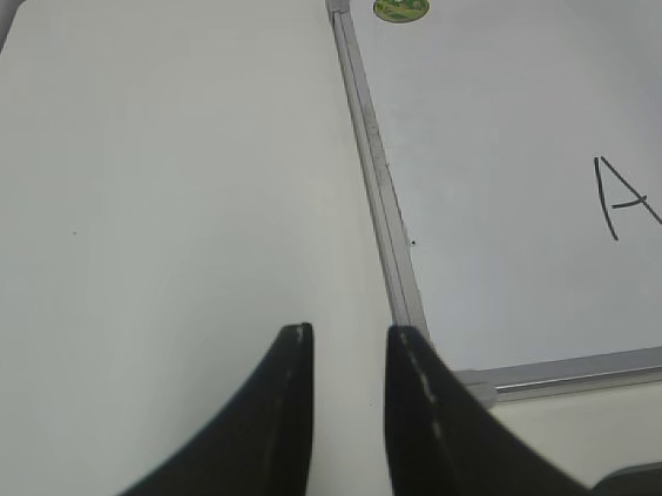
which farther pixel (156,88) vs pixel (423,239): Pixel (156,88)
estimated depth of pixel (404,107): 19.3 in
range to pixel (137,150): 19.2 in
distance camera to the white table located at (154,189): 18.1 in
